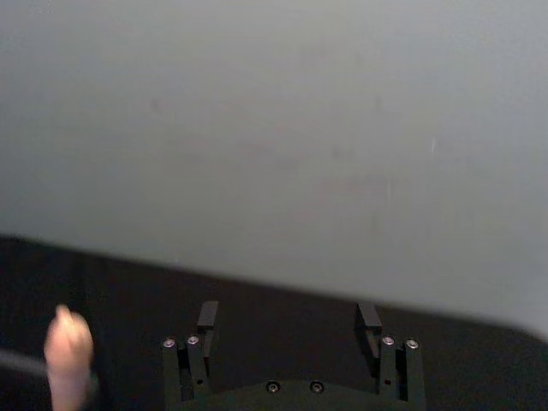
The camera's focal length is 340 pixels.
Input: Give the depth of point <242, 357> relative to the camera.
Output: about 341 millimeters
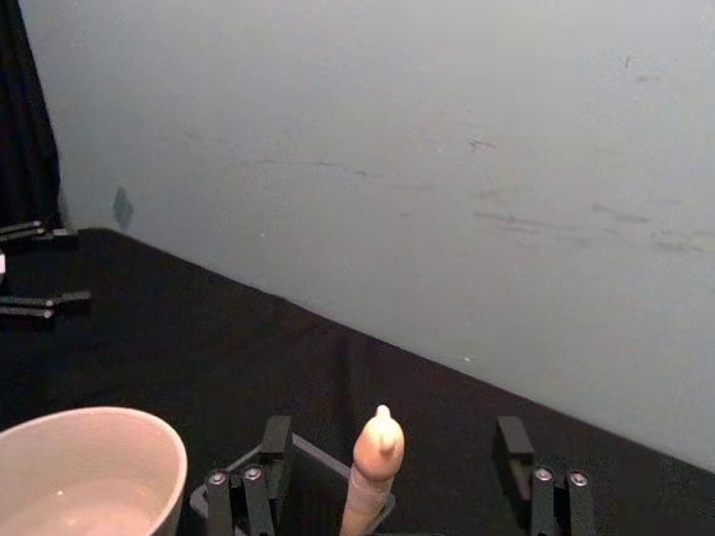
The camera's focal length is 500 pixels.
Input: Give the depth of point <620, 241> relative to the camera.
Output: about 372 millimeters
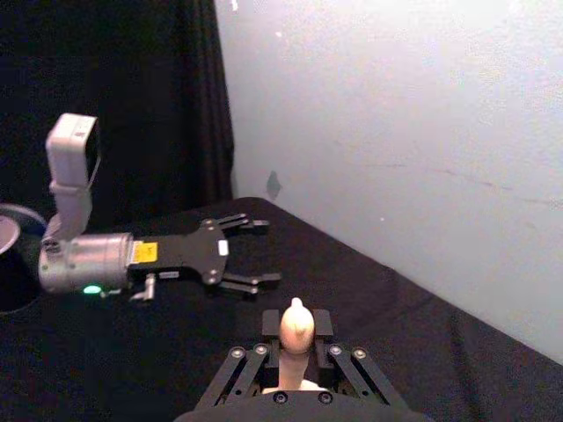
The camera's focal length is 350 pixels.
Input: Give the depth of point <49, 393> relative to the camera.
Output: about 352 millimeters
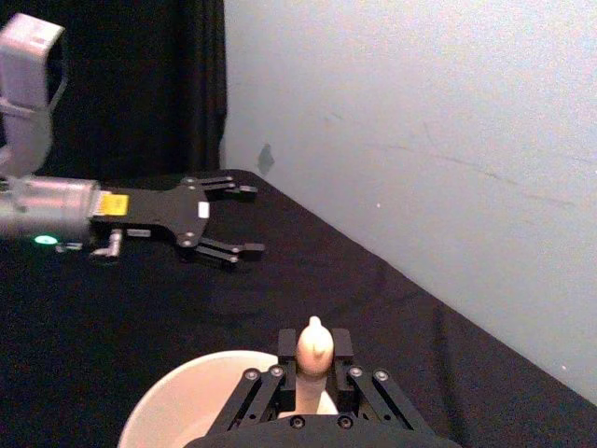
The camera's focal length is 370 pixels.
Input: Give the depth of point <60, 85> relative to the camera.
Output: about 243 millimeters
